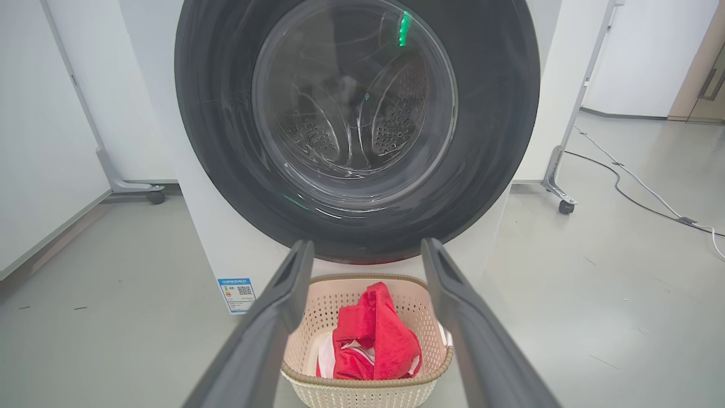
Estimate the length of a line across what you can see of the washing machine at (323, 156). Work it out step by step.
Physical span ≈ 49.3 cm
Endpoints: (170, 156), (522, 156)
Span in pixels = 522 − 170 = 352 px
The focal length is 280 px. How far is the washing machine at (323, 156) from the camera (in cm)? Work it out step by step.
Distance = focal length × physical span / span in pixels = 280 × 49.3 / 352 = 39.2 cm
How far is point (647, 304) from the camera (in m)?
0.659
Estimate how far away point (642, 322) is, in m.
0.614
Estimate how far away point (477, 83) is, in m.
0.360
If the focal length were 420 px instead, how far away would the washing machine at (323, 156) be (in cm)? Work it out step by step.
Distance = focal length × physical span / span in pixels = 420 × 49.3 / 352 = 58.8 cm
